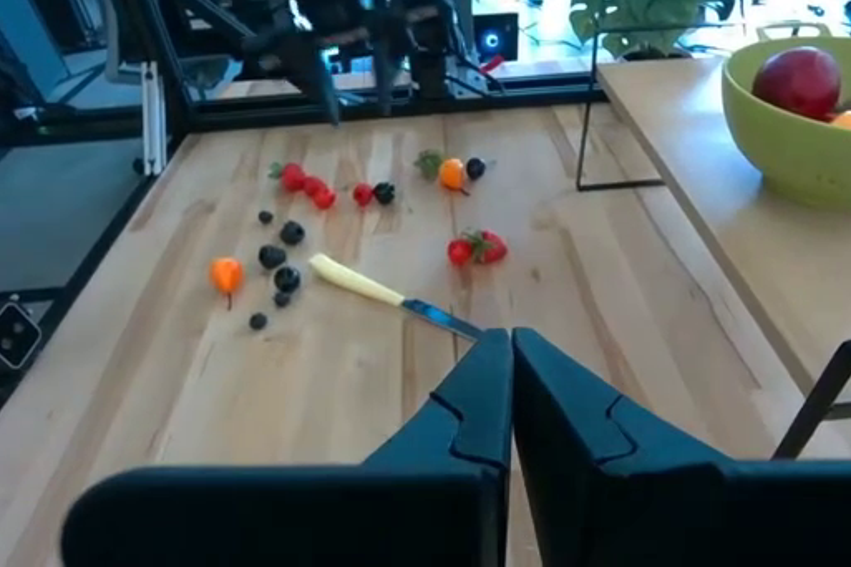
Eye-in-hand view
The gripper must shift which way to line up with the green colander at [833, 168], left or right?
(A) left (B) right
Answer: B
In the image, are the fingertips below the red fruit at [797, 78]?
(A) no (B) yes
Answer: B
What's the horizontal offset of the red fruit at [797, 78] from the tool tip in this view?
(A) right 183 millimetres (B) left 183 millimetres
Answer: A
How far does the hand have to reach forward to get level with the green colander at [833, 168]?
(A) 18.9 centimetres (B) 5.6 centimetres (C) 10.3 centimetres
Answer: A
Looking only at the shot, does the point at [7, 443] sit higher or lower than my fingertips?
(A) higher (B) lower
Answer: B
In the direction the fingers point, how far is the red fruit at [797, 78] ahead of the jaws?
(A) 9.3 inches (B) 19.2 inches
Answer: A
